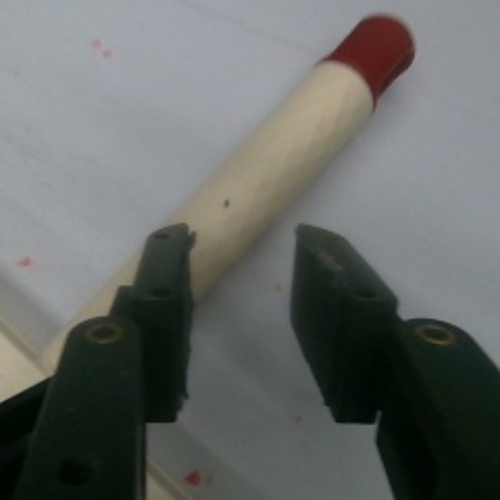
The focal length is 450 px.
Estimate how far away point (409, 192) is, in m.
0.146
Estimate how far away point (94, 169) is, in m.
0.146
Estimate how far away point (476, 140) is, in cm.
15.4
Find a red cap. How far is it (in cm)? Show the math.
Position in the image: (376, 48)
Opposite edges: (352, 30), (398, 73)
Apparent size = √((398 - 352)² + (73 - 30)²) = 63 px
Actual size ≈ 2.0 cm
Depth = focal length × actual size / apparent size = 450 × 2.0 / 63 = 14.3 cm
